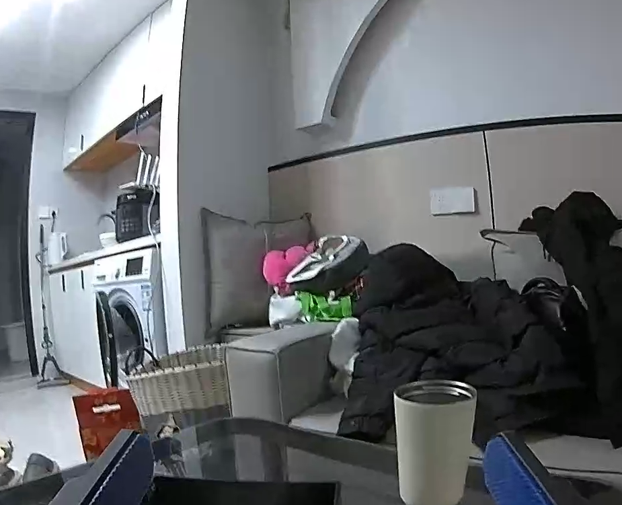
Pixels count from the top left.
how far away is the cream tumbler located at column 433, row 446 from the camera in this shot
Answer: about 1.1 feet
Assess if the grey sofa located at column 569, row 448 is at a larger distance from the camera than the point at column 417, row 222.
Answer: no
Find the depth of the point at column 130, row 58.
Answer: about 7.5 feet
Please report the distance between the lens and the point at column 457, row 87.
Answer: about 4.9 feet
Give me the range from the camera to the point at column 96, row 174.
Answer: about 10.3 feet
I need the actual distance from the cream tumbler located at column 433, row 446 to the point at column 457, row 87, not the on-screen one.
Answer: about 4.9 feet
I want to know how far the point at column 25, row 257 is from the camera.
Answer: about 8.7 feet
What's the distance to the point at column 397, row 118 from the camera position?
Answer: about 5.4 feet
